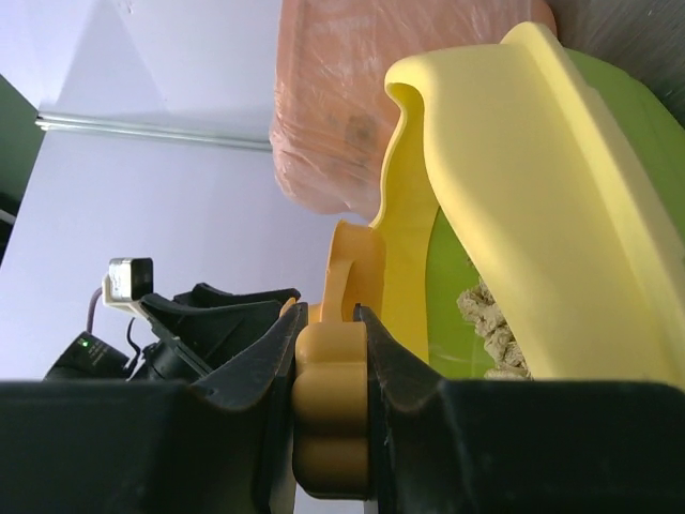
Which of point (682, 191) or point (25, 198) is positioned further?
point (25, 198)

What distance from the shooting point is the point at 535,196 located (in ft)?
0.55

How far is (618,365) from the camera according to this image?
125 mm

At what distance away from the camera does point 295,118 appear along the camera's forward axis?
36.6 cm

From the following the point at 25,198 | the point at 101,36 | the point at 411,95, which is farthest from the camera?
the point at 25,198

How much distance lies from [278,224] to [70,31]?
53.6 centimetres

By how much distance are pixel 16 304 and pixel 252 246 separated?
0.53m

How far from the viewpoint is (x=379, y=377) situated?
8.4 cm

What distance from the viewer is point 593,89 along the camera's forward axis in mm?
187

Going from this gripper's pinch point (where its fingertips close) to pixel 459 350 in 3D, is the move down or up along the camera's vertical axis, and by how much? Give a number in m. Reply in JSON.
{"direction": "down", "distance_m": 0.069}

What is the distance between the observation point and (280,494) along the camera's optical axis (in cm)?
9.2

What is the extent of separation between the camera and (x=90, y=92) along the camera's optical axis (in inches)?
36.42

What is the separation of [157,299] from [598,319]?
343 millimetres

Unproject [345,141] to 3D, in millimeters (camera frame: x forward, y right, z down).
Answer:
(379, 8, -108)

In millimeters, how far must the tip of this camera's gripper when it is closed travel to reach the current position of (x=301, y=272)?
824

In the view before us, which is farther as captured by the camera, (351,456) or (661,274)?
(661,274)

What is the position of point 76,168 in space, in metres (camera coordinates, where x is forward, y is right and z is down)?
(1.009, -0.631, -0.226)

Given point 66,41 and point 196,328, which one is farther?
point 66,41

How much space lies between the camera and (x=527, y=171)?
0.578 feet

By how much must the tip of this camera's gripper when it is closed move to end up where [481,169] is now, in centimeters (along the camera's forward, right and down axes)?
(3.0, 6.4, -5.7)

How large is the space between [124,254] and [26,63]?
432mm

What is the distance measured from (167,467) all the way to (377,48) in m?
0.36

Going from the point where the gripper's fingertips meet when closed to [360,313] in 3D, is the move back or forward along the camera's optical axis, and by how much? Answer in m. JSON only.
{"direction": "back", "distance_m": 0.018}

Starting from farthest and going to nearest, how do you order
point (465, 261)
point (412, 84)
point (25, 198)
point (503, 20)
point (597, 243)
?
1. point (25, 198)
2. point (465, 261)
3. point (503, 20)
4. point (412, 84)
5. point (597, 243)

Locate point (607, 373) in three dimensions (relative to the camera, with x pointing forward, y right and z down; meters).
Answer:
(0.125, 0.081, 0.033)

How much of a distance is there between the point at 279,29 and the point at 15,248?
0.93 metres

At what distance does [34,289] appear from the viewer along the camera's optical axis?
930mm
